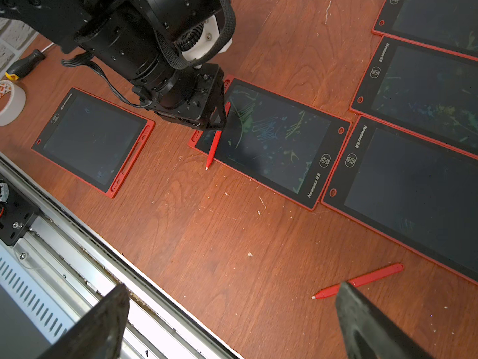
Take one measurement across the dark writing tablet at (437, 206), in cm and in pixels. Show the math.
Actual size ≈ 14.0 cm
Edges: (415, 251), (464, 155)
Apparent size = √((464 - 415)² + (251 - 155)²) = 108 px
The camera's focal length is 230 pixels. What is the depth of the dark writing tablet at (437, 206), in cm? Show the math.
Depth = focal length × actual size / apparent size = 230 × 14.0 / 108 = 29.8 cm
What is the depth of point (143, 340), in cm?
30.4
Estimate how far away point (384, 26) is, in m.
0.374
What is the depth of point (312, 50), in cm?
38.4
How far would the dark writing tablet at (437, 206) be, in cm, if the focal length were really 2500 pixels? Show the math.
Depth = focal length × actual size / apparent size = 2500 × 14.0 / 108 = 324.1 cm
